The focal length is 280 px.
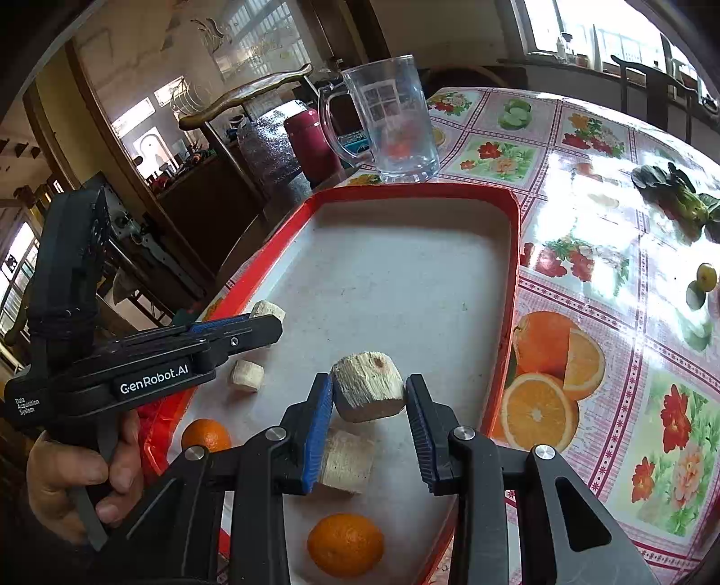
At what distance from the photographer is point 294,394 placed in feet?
0.558

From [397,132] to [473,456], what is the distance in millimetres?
301

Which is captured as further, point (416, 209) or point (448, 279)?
point (416, 209)

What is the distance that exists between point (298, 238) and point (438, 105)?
32.3cm

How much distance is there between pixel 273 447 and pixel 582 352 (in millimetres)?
166

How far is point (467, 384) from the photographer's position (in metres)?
0.141

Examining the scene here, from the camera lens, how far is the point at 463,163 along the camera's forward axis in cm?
29.6

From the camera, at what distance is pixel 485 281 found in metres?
0.179

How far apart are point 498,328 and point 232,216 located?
113.6 cm

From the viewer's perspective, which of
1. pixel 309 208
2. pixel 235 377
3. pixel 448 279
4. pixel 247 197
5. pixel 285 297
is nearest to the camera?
pixel 235 377

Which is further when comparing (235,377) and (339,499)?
(235,377)

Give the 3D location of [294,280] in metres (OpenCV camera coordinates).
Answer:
(-0.065, -0.026, 0.242)

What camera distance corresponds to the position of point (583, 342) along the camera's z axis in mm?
130

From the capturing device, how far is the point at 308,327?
0.203 m

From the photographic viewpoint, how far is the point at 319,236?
0.272 m

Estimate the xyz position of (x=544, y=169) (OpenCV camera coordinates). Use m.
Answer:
(0.204, -0.161, 0.241)

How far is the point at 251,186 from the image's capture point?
607 millimetres

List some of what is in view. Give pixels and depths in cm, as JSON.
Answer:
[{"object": "orange", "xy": [344, 545], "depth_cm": 8.4}]
